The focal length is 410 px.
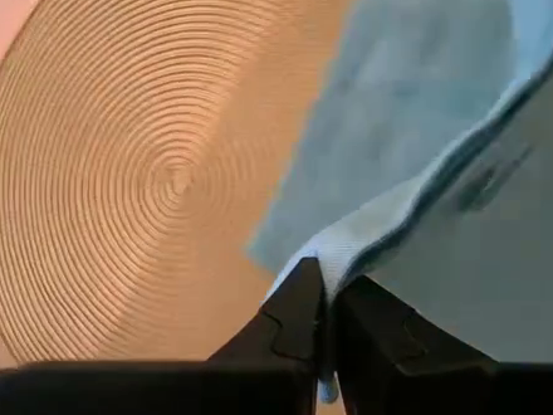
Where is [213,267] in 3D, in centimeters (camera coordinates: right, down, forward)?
(-3.9, 3.7, 25.4)

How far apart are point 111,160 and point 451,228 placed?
0.22 meters

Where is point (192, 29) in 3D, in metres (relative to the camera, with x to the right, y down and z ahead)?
(-0.054, -0.115, 0.263)

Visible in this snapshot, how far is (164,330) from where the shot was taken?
26.3 cm

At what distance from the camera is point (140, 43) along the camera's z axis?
0.899ft

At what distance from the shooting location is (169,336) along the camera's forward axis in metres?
0.26

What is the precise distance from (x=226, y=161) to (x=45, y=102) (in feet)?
0.50

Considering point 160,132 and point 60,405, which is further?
point 160,132

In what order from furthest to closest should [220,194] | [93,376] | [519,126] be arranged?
[220,194] → [519,126] → [93,376]

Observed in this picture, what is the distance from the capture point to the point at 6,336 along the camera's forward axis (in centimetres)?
30.0

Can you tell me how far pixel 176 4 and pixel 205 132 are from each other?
0.09 m

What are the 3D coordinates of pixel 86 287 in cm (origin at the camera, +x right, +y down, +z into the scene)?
(-13.2, 5.5, 28.1)

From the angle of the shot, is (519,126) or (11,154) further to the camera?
(11,154)

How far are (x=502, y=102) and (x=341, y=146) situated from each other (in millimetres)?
85

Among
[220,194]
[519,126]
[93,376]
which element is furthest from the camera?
[220,194]

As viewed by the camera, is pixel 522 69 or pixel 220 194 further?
pixel 220 194

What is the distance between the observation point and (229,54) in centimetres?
25.4

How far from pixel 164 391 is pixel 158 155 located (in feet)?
0.81

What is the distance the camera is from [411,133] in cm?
22.2

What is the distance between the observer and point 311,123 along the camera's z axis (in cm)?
23.9

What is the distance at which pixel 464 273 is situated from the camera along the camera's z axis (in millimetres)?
212

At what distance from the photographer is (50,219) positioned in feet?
0.96

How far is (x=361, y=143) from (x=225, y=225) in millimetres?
95
